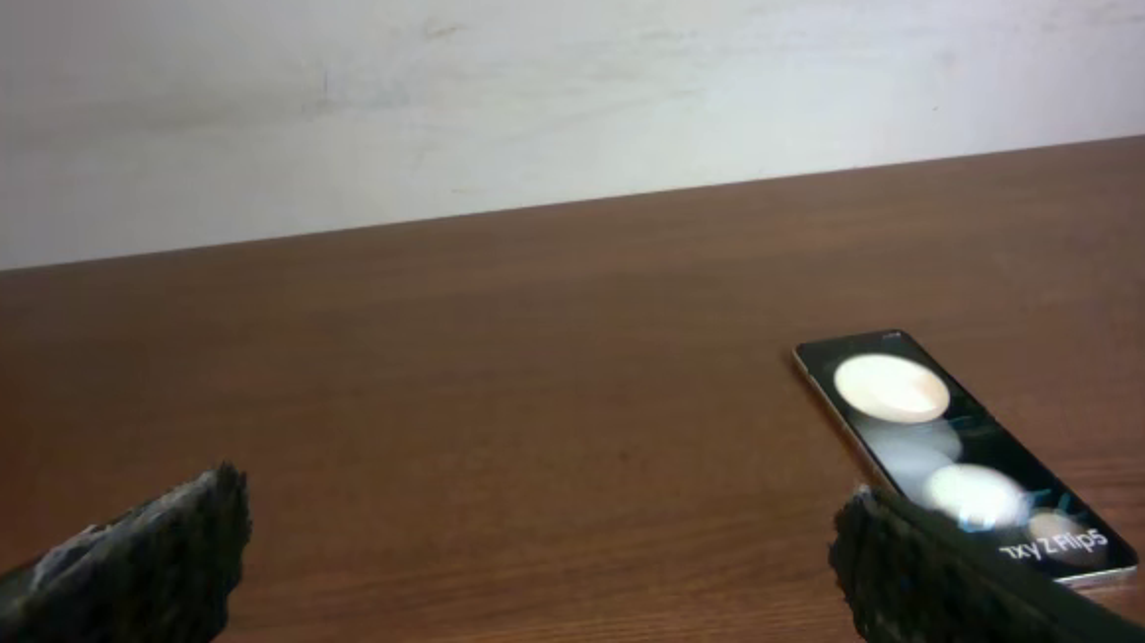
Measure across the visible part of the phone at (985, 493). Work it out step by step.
Physical span ≈ 16.6 cm
Edges: (824, 339), (1079, 583)
Span in the image = √((1079 - 824)² + (583 - 339)²) = 353 px
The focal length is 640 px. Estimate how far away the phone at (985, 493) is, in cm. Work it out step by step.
Depth = focal length × physical span / span in the image = 640 × 16.6 / 353 = 30.1 cm
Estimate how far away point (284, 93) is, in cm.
55.0
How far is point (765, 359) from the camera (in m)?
0.386
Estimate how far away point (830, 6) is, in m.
0.546
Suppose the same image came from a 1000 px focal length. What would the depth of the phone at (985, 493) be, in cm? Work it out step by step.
Depth = focal length × physical span / span in the image = 1000 × 16.6 / 353 = 47.0 cm
